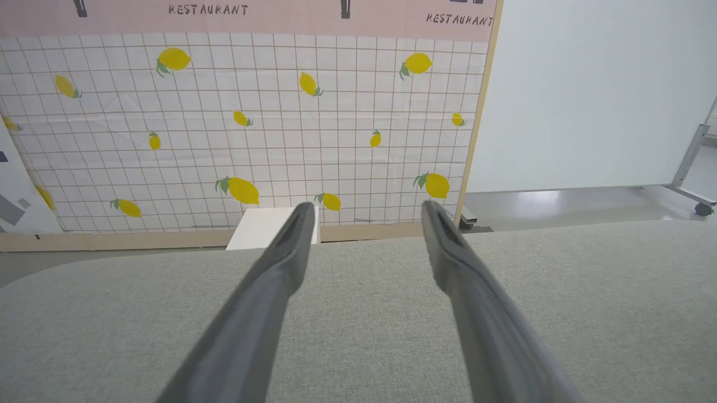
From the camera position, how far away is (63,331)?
0.762 feet

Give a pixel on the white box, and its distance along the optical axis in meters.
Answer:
[269,226], 0.772 meters

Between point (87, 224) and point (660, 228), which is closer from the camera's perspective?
point (660, 228)

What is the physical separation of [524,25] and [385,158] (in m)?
0.63

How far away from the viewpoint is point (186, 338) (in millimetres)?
226

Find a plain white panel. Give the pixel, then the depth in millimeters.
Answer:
(589,95), 992 millimeters

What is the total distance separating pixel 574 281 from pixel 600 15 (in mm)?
1068

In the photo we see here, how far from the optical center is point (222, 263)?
1.064 ft

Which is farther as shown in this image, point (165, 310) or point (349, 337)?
point (165, 310)

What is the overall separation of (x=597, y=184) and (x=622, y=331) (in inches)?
50.38

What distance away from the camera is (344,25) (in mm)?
656

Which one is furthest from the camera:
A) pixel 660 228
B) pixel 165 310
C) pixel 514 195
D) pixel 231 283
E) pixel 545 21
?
pixel 514 195

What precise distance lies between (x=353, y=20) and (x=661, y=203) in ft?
5.15

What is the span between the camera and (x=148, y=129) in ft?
2.33

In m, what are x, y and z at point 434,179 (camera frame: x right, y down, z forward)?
(0.246, -0.039, 0.866)

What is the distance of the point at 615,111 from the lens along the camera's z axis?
3.383 ft

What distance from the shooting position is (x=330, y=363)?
8.03 inches

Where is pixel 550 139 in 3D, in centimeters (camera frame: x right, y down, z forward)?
(76.2, -20.5, 105.8)

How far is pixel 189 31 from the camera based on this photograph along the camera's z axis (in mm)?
624

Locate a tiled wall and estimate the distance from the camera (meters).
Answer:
(280,129), 0.752 meters
